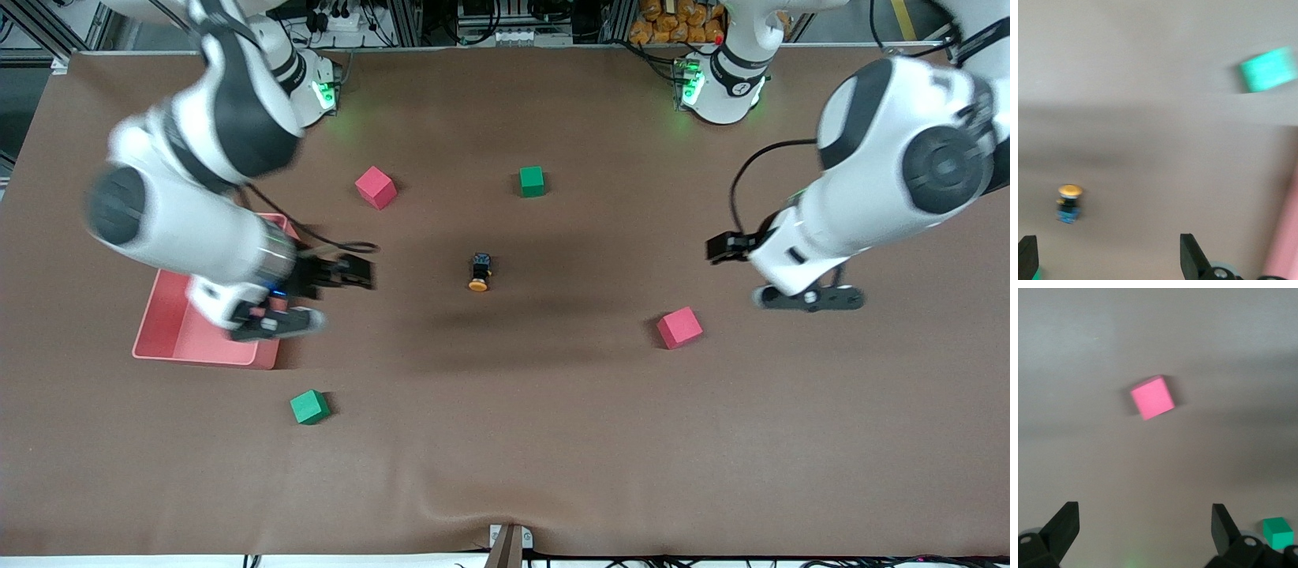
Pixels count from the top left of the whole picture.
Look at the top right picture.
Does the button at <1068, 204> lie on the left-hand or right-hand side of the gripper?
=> left
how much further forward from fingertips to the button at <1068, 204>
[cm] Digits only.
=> 34.4
